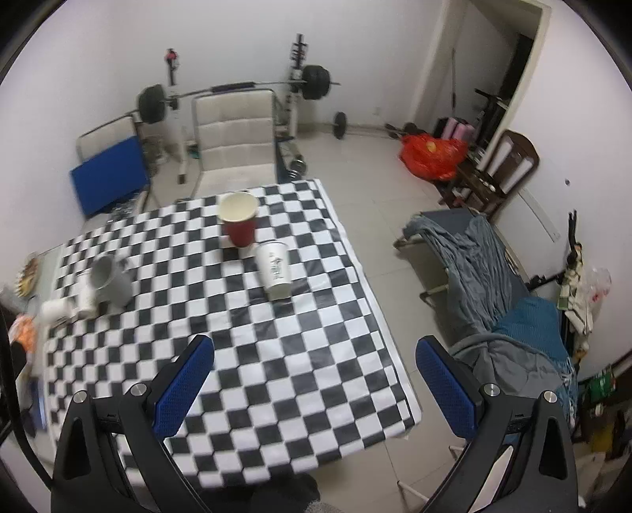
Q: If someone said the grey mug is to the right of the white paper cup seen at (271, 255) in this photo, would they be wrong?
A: yes
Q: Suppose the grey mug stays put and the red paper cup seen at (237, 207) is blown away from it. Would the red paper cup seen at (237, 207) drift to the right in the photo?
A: yes
